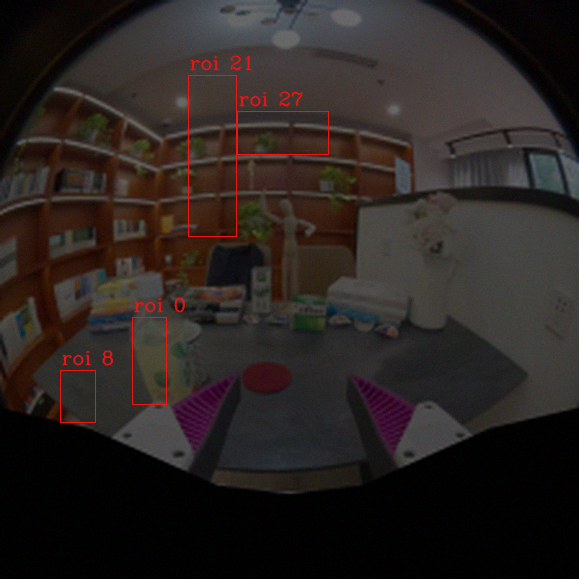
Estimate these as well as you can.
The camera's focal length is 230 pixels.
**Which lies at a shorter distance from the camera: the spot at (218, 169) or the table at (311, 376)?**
table at (311, 376)

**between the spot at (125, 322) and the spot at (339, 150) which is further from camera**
spot at (339, 150)

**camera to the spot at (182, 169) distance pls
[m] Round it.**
2.2

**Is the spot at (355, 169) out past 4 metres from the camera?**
nope

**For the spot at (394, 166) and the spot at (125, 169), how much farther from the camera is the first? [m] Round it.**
0.8

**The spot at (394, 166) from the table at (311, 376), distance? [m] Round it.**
3.0

